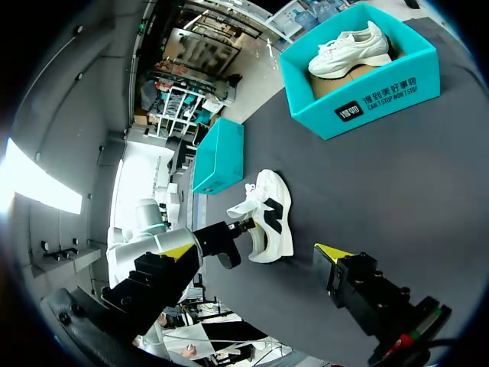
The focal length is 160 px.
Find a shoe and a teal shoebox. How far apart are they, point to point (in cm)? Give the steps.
Shoe: at (267, 204), depth: about 44.8 cm
Teal shoebox: at (333, 107), depth: about 26.8 cm
Difference in the image plane: about 24.3 cm
Depth difference = 44.8 - 26.8 = 18.0 cm
Straight-line distance = sqrt(difference in the image plane^2 + depth difference^2) = sqrt(24.3^2 + 18.0^2) = 30.2 cm
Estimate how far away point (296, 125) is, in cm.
49.0
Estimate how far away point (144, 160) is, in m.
3.930
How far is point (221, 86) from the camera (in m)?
2.909
